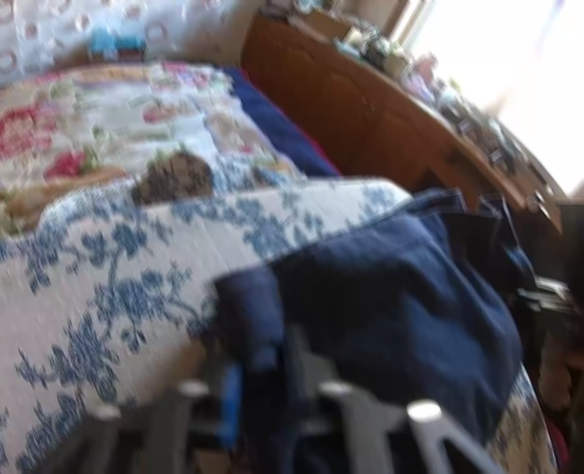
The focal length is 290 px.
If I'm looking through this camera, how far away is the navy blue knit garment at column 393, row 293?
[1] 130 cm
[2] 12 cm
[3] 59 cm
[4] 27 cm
2
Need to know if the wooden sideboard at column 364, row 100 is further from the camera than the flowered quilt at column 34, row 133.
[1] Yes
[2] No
1
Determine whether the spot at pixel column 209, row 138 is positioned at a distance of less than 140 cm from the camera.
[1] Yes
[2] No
1
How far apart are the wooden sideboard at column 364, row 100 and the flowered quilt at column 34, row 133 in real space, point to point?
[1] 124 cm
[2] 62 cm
1
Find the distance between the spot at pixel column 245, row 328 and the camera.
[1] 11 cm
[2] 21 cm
1
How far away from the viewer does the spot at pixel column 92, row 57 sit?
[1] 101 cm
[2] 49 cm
1
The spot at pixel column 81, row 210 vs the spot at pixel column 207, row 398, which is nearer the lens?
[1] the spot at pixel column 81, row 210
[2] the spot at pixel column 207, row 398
2
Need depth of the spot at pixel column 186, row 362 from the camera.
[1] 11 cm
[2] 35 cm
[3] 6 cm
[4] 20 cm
1
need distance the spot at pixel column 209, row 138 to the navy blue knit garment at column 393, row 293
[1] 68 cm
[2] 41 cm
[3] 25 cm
1
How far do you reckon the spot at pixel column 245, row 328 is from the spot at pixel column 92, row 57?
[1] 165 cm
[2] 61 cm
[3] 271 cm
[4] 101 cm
1
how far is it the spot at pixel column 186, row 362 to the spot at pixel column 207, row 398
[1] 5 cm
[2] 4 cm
1
